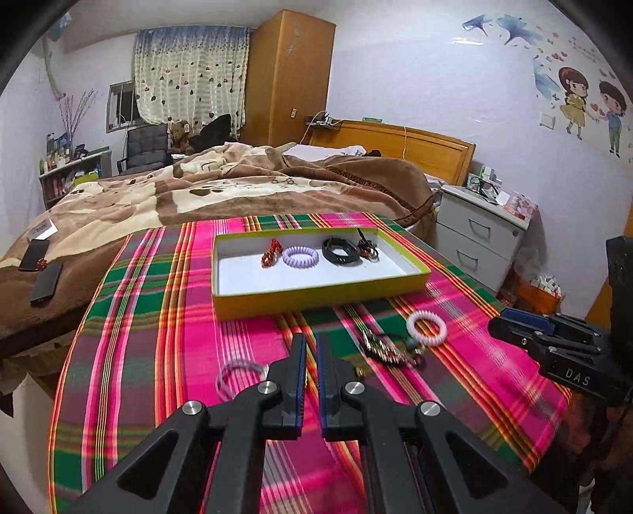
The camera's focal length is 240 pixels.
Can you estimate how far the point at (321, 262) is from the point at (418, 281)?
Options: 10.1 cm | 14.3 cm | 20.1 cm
14.3 cm

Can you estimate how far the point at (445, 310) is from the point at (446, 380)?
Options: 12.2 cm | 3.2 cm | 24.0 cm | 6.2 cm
12.2 cm

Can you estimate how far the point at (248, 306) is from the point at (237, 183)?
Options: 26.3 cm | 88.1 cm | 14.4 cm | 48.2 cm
88.1 cm

